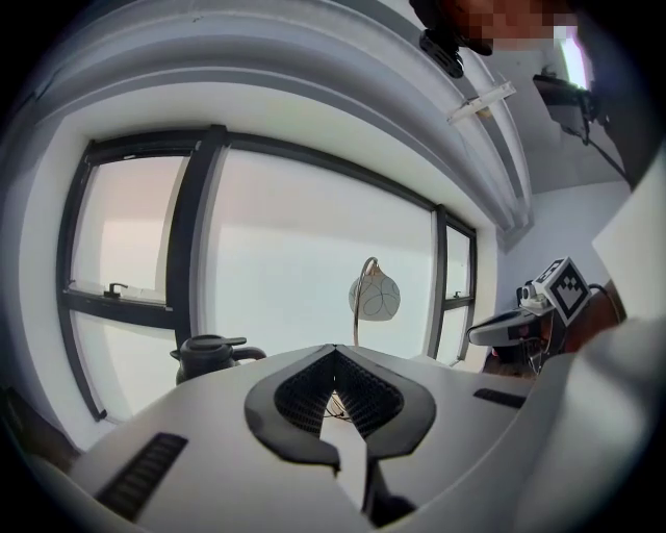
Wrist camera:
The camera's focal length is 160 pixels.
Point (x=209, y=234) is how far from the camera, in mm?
Roughly 594 millimetres.
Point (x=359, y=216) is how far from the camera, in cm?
Around 91.6 centimetres.
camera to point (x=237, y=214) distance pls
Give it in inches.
Depth: 25.4 inches.
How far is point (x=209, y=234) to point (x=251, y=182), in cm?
It comes to 31.8 centimetres.
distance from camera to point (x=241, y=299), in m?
It's roughly 0.657 metres from the lens.
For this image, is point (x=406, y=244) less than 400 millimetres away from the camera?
No
